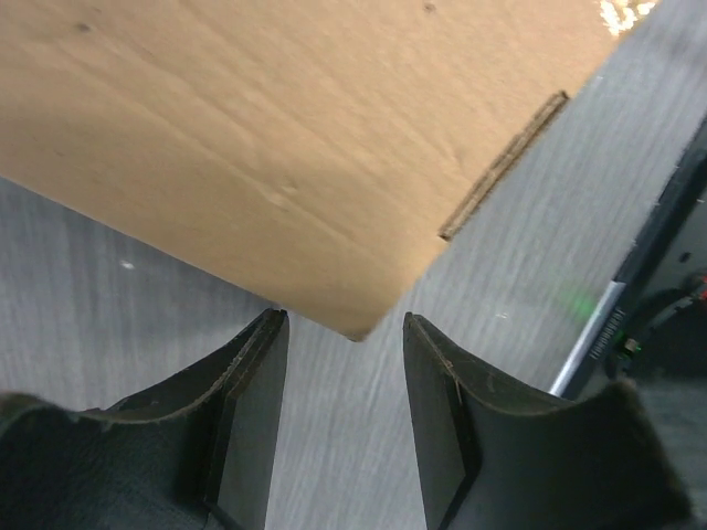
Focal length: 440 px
Input: Work out how far the gripper fingertips are from the box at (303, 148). Reply in plain English.
Output: 0.070 m away.
